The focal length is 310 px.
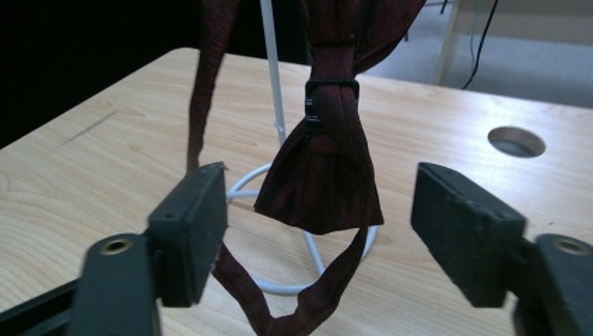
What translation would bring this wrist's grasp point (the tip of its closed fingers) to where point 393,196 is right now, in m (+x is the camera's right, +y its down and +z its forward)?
(0.077, 0.019, 0.154)

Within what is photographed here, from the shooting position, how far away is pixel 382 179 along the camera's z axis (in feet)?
0.92

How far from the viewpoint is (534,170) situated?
0.27 m

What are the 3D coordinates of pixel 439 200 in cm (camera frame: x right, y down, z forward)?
(4.0, 0.9, 8.4)

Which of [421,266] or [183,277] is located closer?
[183,277]

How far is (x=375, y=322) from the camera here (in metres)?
0.20

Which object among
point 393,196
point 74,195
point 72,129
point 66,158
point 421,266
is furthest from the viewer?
point 72,129

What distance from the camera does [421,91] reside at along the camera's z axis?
381mm

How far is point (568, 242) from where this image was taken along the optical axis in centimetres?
6.3

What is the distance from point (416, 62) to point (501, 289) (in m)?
1.97

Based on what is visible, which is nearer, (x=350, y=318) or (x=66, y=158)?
(x=350, y=318)

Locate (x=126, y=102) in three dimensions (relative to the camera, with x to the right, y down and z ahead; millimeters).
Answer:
(-244, -93, 435)

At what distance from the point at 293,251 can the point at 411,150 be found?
6.32 inches

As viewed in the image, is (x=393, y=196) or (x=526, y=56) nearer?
(x=393, y=196)

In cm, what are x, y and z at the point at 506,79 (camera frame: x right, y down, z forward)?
(109.9, -46.1, 157.1)

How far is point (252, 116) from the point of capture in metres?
0.38

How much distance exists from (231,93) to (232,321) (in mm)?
307

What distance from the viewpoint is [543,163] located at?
278 mm

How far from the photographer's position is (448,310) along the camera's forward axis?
7.73 inches

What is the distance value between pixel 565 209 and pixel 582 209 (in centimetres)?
1.2

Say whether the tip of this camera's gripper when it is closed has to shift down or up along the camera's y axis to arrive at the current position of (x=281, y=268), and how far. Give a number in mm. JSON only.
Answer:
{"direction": "down", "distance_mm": 68}

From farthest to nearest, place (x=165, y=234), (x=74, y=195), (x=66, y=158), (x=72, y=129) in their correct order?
(x=72, y=129), (x=66, y=158), (x=74, y=195), (x=165, y=234)

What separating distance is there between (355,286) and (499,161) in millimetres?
188

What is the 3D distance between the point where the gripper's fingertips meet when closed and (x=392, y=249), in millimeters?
146

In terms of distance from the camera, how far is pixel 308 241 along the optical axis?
0.23 metres

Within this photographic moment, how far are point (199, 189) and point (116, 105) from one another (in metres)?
0.43

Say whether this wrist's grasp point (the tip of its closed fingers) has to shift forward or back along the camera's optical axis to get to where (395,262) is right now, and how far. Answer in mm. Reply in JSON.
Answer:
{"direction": "forward", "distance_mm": 111}
